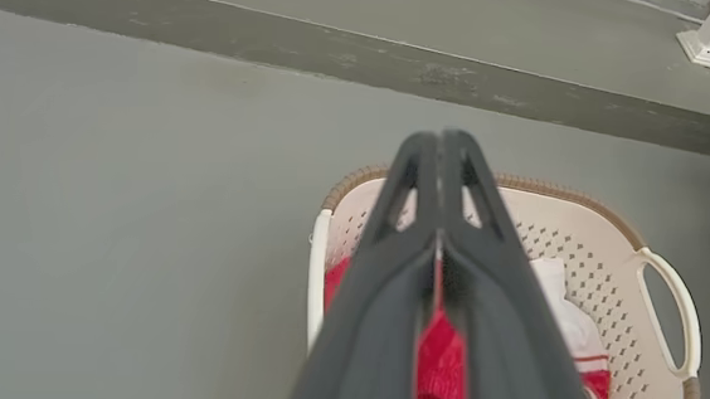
Q1. Which one is more in the foreground, pixel 495,139 or pixel 657,384? Reply in plain English.
A1. Looking at pixel 495,139 and pixel 657,384, what sits nearer the lens is pixel 657,384.

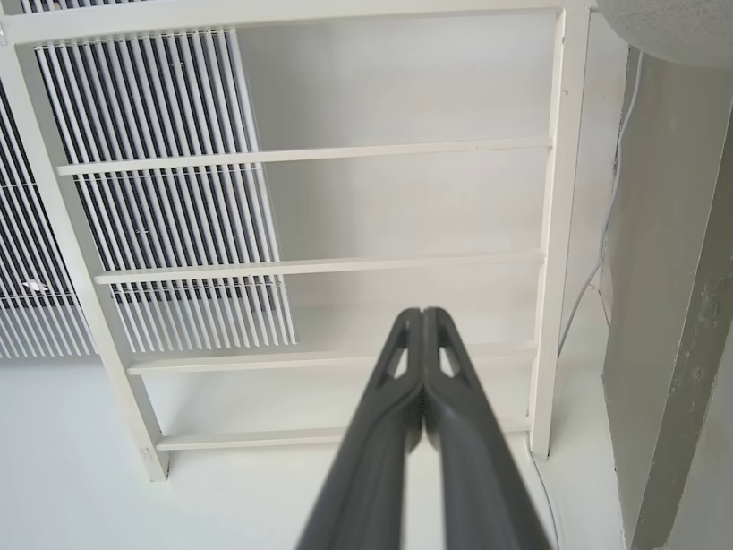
Q2. Which one is more in the foreground, pixel 22,26 or pixel 178,465? Reply in plain English.
A2. Looking at pixel 22,26 and pixel 178,465, what sits nearer the lens is pixel 22,26.

